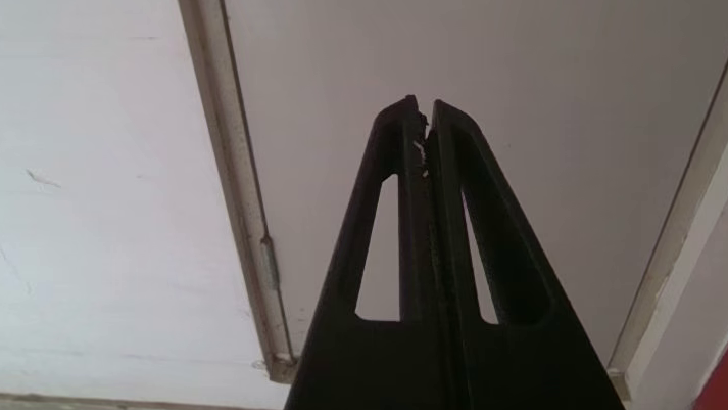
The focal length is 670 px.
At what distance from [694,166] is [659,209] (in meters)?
0.073

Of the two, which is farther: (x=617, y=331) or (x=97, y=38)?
(x=617, y=331)

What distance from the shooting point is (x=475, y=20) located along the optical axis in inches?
24.89

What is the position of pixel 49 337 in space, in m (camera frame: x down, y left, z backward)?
(0.207, 0.493, -1.064)

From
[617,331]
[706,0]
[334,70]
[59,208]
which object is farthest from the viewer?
[617,331]

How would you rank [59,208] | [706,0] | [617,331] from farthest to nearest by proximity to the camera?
[617,331] → [59,208] → [706,0]

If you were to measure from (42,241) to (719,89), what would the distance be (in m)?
0.835

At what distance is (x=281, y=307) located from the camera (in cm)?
100.4

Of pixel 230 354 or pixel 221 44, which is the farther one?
pixel 230 354

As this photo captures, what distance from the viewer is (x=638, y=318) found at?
0.949 meters

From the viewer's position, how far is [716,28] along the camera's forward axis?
0.619 m

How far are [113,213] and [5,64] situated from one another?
0.744 feet

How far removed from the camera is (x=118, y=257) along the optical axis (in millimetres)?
901

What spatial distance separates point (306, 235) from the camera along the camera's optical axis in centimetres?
87.9

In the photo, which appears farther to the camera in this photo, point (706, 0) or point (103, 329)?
point (103, 329)

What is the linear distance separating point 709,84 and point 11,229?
0.851 m

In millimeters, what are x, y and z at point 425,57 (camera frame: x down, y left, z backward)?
(-150, -62, -668)

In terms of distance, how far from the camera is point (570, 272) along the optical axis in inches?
35.04

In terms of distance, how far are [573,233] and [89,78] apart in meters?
0.592

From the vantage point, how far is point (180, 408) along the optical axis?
118.2 cm

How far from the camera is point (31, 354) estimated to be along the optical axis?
1106mm

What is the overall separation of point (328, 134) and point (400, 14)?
0.174m

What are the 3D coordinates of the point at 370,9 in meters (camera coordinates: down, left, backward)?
(-0.189, -0.006, -0.632)
